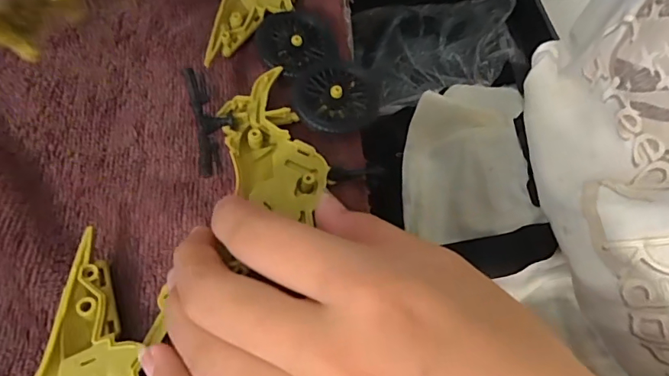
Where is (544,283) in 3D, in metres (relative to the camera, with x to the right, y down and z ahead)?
(0.123, 0.056, 0.275)

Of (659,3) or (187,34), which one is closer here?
(659,3)

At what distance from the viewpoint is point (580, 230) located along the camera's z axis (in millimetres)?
216

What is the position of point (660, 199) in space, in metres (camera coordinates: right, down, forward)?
(0.135, 0.005, 0.196)

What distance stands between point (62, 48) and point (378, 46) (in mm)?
832

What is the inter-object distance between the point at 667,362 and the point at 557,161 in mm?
105

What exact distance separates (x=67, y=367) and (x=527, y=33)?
1.061m

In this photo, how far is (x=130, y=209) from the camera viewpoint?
7.57 inches

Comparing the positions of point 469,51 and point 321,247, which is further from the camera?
point 469,51

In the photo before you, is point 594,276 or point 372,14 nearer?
point 594,276

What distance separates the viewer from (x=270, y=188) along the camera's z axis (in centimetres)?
19.0

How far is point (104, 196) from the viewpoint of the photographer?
195mm

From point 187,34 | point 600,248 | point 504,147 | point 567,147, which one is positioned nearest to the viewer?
point 600,248

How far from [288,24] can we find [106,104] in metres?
0.092

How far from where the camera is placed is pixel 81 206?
0.636ft

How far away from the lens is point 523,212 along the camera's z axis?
11.57 inches

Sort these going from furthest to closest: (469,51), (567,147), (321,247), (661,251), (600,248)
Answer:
(469,51), (567,147), (600,248), (661,251), (321,247)

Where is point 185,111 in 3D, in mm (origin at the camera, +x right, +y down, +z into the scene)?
(-68, -35, 216)

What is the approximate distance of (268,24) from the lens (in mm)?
228

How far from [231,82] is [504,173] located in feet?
0.621

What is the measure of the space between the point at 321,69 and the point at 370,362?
139 millimetres

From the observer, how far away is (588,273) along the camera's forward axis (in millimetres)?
213

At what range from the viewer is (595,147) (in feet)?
0.827
